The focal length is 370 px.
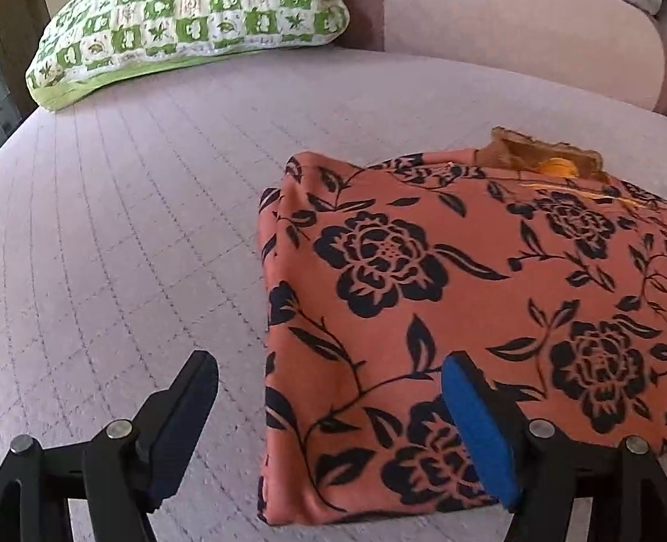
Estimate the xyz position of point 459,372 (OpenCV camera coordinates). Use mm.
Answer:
(36, 29, 99)

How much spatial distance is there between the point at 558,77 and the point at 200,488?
2.495ft

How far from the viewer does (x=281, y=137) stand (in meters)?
0.342

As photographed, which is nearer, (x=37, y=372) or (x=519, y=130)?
(x=37, y=372)

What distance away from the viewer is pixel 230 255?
0.251 meters

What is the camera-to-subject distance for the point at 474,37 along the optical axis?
0.498 metres

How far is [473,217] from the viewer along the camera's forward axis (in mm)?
242

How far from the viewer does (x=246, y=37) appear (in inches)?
16.51

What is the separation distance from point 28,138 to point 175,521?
22.23 inches

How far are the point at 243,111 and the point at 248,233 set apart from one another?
19.4 centimetres

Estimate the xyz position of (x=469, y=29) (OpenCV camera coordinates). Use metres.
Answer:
(0.234, -0.407, 0.490)

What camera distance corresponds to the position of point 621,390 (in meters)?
0.157

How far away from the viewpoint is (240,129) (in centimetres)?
35.2

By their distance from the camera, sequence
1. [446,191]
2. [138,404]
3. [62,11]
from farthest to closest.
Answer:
[62,11]
[446,191]
[138,404]

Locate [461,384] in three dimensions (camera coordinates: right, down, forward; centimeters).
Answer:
(3.7, 3.3, 9.6)

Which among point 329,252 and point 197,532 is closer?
point 197,532

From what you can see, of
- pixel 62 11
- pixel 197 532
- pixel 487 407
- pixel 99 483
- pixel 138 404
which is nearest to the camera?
pixel 99 483

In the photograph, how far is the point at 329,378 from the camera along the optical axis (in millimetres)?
169

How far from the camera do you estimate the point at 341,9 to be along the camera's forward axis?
1.449ft

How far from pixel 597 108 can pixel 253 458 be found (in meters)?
0.672

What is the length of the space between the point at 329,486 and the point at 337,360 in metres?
0.062

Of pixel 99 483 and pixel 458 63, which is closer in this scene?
pixel 99 483

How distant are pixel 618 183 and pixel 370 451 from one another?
0.358 metres
